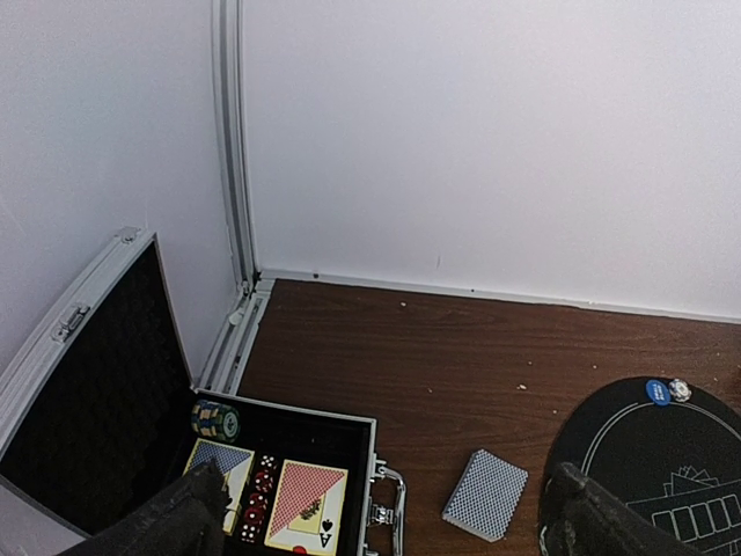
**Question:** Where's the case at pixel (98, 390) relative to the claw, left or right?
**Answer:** Left

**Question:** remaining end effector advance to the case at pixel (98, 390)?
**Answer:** Roughly 111 millimeters

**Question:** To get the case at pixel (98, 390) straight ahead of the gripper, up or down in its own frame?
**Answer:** Down

